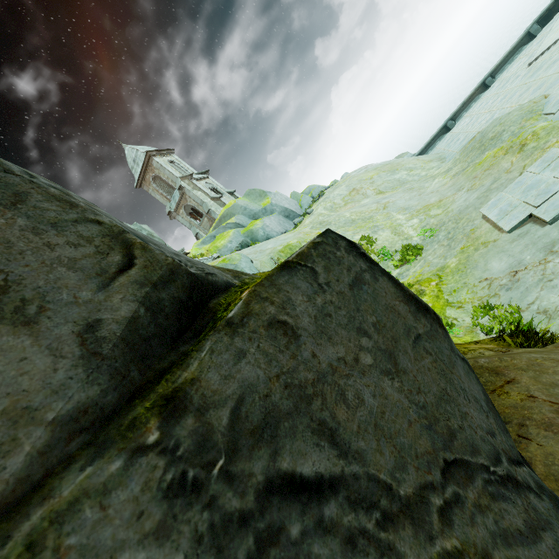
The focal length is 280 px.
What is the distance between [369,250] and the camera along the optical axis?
13164mm

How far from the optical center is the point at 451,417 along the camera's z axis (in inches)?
52.6

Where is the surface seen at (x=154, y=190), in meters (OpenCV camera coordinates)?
(-17.59, -12.44, 39.22)

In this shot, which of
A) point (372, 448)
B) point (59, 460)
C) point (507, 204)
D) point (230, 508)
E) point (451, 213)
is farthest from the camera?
point (451, 213)

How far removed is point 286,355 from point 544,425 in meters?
2.24

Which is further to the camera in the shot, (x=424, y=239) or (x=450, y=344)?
(x=424, y=239)

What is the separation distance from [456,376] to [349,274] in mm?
837

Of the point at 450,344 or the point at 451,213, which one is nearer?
the point at 450,344

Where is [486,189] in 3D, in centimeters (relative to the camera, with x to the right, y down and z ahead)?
(773, -335, 1045)

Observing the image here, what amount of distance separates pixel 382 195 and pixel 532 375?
19653mm

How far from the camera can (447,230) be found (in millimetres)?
10828

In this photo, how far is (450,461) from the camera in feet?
3.87

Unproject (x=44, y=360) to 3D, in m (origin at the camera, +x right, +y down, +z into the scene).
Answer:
(-0.61, 0.21, 0.73)

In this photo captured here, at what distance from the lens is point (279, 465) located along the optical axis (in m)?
0.85

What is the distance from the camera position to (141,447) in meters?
0.70

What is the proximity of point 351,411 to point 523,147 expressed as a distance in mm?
13596

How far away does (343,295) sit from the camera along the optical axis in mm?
1426

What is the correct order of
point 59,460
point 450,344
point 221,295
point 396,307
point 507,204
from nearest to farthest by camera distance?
point 59,460, point 221,295, point 396,307, point 450,344, point 507,204

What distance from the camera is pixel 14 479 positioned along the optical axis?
580mm

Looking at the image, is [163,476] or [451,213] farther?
[451,213]

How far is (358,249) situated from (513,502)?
4.45 ft

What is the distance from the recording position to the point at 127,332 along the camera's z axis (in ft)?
2.91

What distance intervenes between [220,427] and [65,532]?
1.23 feet
